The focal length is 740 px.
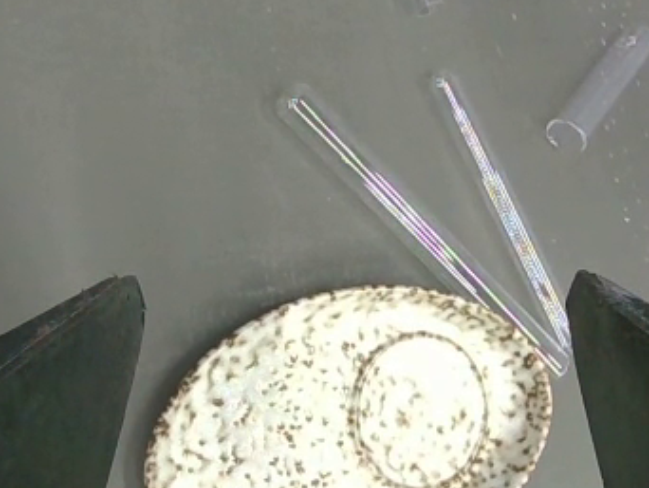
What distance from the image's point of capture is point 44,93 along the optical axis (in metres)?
0.276

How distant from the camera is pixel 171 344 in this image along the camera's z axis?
11.05 inches

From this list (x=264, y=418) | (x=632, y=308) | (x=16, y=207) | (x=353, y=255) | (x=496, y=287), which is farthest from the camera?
(x=496, y=287)

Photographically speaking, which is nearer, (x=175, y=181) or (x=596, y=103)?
(x=175, y=181)

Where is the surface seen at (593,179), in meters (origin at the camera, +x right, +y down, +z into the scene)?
(0.143, -0.034, 0.388)

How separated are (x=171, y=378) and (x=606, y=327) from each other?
189mm

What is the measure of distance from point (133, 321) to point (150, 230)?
0.463ft

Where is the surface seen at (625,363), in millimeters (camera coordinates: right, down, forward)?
(47, 19, 116)

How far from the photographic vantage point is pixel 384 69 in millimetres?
342

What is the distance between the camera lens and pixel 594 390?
0.132m

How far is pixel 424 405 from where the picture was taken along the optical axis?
318 millimetres

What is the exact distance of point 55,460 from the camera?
0.367 ft

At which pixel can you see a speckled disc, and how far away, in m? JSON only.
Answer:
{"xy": [348, 435], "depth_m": 0.301}

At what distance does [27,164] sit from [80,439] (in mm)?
174

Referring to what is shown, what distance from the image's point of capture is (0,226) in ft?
0.860

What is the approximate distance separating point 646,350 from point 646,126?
0.345 m

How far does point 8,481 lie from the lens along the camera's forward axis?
0.319 ft

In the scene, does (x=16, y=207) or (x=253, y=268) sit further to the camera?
(x=253, y=268)
